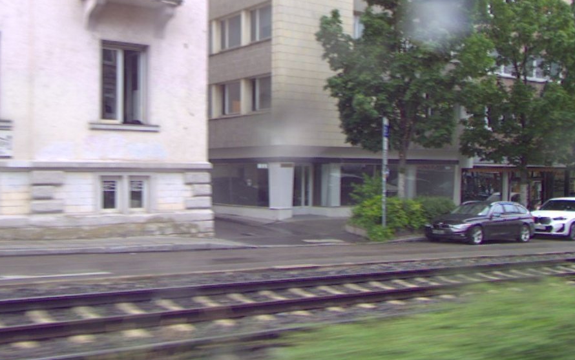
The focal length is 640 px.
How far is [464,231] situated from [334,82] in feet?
21.6

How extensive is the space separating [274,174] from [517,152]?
37.1ft

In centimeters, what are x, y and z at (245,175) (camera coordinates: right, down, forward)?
(-189, -20, 2831)

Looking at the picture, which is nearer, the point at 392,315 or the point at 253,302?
the point at 392,315

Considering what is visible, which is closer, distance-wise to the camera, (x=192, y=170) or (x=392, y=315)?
(x=392, y=315)

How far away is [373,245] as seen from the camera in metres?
18.8

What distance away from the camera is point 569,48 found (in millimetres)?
27864

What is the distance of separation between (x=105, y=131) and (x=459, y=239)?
12284mm

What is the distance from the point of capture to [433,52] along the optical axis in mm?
23108

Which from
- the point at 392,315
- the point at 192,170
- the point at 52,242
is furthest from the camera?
the point at 192,170

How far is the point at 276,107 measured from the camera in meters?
26.1

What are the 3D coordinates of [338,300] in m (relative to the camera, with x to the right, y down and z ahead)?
(0.71, 1.69, 9.57)

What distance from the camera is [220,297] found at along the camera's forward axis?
926 centimetres

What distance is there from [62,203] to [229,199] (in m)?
13.2

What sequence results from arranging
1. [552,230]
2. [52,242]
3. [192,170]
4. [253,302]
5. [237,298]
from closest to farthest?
[253,302]
[237,298]
[52,242]
[192,170]
[552,230]

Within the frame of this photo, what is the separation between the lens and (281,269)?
38.3 feet

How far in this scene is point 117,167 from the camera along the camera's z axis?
1775 centimetres

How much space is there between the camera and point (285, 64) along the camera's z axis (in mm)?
26371

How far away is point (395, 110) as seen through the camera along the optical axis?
25092mm

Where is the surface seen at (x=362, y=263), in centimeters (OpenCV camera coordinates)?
(145, 162, 1338)

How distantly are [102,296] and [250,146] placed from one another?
19650 millimetres

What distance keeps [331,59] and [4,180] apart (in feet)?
43.2

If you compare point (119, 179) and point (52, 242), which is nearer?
point (52, 242)
